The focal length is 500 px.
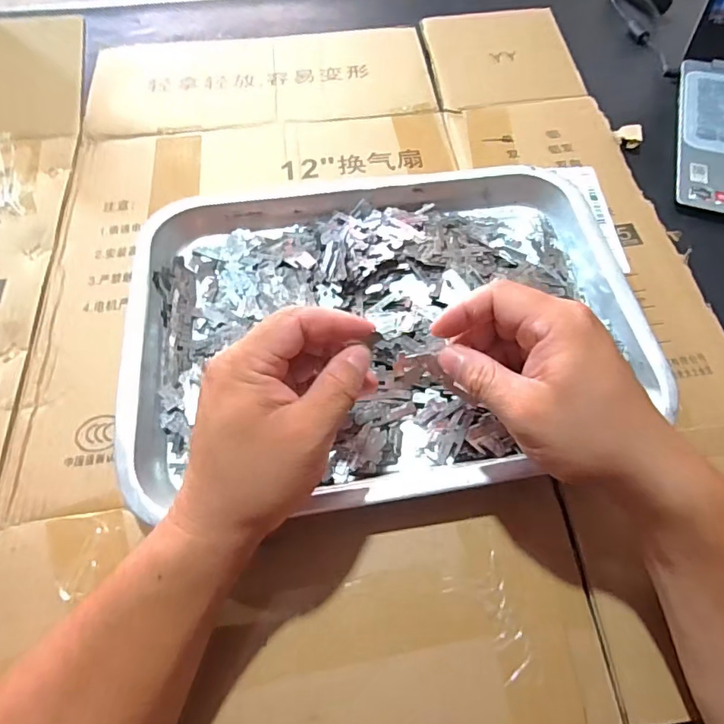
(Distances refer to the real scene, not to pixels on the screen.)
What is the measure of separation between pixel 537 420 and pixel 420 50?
50.4 centimetres

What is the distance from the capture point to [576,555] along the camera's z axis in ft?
1.02

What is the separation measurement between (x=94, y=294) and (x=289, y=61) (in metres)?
0.35

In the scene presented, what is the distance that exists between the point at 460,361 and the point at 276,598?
187 mm

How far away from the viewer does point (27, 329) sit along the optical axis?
405 mm

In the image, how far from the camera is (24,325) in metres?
0.41

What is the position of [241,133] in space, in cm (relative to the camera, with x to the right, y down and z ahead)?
(-12.1, -23.3, 51.1)

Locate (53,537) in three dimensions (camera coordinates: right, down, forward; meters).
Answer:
(-0.191, 0.109, 0.327)

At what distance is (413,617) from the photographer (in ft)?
0.99

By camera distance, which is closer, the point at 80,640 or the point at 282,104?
the point at 80,640

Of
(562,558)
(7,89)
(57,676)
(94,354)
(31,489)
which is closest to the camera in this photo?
(57,676)

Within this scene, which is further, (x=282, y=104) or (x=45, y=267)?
(x=282, y=104)

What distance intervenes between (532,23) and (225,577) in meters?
0.66

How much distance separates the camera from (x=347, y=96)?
21.07 inches

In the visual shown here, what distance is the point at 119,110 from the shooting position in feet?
1.74

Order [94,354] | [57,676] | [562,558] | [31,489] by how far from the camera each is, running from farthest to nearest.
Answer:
[94,354] → [31,489] → [562,558] → [57,676]

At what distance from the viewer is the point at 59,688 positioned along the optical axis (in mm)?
226

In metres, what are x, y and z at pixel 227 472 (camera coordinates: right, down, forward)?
(-0.061, 0.051, 0.236)

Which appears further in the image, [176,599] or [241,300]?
[241,300]

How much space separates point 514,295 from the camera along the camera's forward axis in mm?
258

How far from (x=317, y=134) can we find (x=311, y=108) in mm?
45

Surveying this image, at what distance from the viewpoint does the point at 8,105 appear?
545 millimetres

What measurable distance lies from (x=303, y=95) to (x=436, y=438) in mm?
411
